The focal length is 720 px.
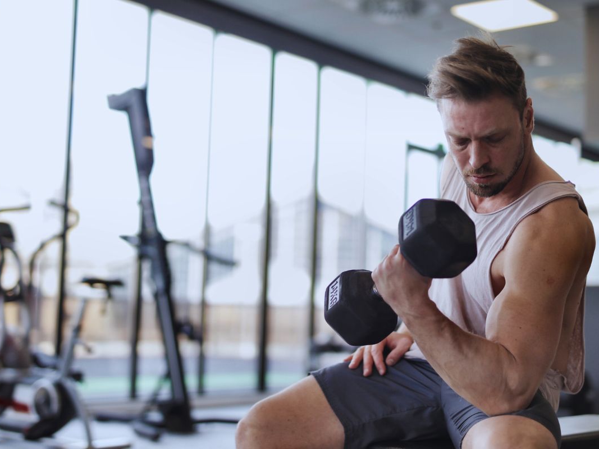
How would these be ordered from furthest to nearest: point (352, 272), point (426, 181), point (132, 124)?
point (426, 181), point (132, 124), point (352, 272)

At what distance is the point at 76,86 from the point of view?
492 centimetres

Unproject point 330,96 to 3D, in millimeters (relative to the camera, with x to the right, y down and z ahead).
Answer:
(287, -1164, 6597)

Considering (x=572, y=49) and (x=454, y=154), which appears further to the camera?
(x=572, y=49)

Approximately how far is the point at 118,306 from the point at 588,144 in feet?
13.0

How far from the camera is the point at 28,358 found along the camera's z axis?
380 cm

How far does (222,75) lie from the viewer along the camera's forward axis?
19.0ft

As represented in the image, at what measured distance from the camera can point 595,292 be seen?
5051 mm

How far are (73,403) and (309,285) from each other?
331 cm

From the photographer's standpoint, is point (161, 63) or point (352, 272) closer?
point (352, 272)

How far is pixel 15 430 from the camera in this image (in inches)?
142

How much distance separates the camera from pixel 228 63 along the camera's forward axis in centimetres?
582

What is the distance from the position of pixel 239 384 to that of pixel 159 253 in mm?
3018

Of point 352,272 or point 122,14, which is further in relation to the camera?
point 122,14

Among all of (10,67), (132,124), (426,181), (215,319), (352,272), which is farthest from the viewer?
(426,181)

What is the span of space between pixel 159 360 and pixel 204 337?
5.79ft

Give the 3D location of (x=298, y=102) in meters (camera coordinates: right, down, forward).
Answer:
(0.00, -1.08, 6.39)

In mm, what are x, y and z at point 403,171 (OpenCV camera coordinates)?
(1025, -524, 7141)

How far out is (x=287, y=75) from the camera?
626 cm

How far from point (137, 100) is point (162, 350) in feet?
5.07

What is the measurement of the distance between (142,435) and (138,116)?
1708 mm

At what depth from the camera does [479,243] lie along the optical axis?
148 cm

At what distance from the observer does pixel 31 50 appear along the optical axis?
190 inches
